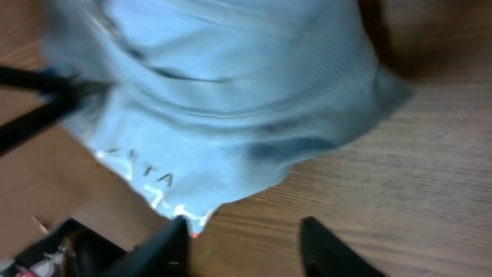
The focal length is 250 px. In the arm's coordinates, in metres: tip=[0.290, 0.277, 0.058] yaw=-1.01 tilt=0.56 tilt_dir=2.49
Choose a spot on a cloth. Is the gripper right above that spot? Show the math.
Cloth: pixel (250, 80)
Spot straight below the gripper: (293, 155)
Offset right in the image ≈ -0.025 m
Offset up in the image ≈ 0.037 m
Image right, in the arm's axes = (cos(yaw), sin(yaw)) = (cos(-1.01), sin(-1.01)) = (0.532, -0.847)
Image up, in the arm's axes = (-sin(yaw), cos(yaw)) = (0.847, 0.532)
Move = offset right × image right + offset up × image up = -0.025 × (0.532, -0.847) + 0.037 × (0.847, 0.532) = (0.018, 0.041) m
New position = tip + move = (0.290, 0.277) + (0.018, 0.041) = (0.308, 0.318) m
Distance to move = √(0.018² + 0.041²) = 0.045 m
Lined up (within 0.02 m)? 0.045 ≥ 0.02, so no
